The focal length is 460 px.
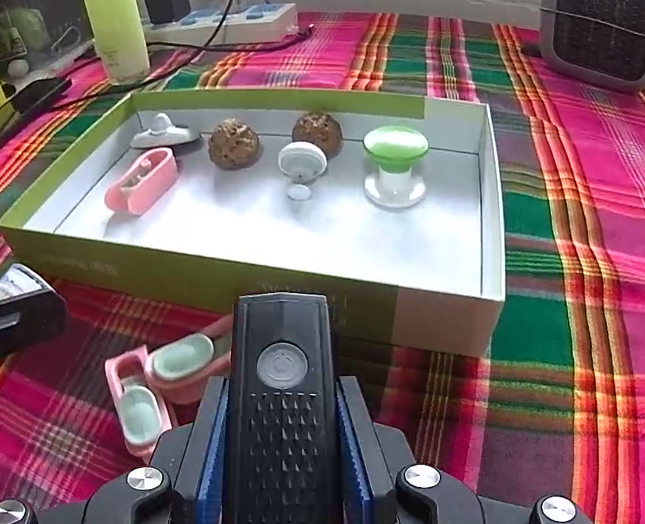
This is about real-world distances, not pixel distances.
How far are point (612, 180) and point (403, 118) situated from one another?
0.14m

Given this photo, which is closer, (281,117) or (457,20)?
(281,117)

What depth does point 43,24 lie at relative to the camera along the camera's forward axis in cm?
49.4

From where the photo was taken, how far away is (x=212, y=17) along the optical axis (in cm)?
46.0

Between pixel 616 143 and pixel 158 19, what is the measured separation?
1.624 feet

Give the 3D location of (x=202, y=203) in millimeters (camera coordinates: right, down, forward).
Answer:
(-67, -33, 247)

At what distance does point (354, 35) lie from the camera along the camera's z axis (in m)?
0.44

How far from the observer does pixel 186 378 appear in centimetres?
14.9

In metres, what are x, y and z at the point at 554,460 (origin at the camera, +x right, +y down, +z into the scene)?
(0.085, 0.069, 0.137)

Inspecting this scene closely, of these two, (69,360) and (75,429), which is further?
(69,360)

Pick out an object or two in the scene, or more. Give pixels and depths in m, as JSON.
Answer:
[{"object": "black remote", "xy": [281, 410], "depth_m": 0.104}]

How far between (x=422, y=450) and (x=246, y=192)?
0.17 meters

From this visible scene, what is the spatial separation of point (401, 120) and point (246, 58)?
0.21 meters

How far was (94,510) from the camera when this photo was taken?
0.06 metres

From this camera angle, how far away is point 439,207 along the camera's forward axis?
0.23 meters

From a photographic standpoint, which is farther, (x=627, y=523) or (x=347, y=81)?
(x=347, y=81)

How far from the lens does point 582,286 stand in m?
0.19

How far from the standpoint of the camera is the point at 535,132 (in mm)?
284
